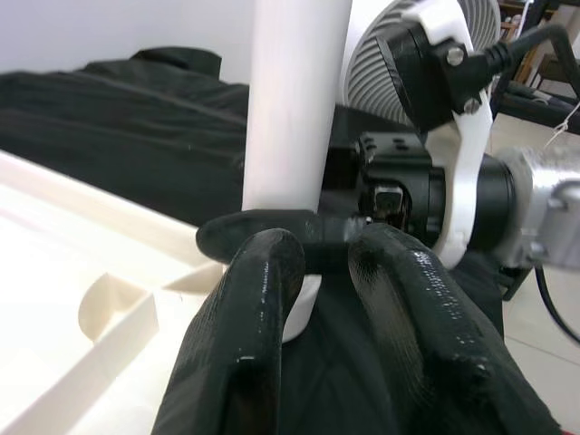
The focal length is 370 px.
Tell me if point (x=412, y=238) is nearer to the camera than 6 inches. yep
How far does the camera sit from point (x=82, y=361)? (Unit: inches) 6
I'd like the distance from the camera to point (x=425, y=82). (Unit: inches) 6
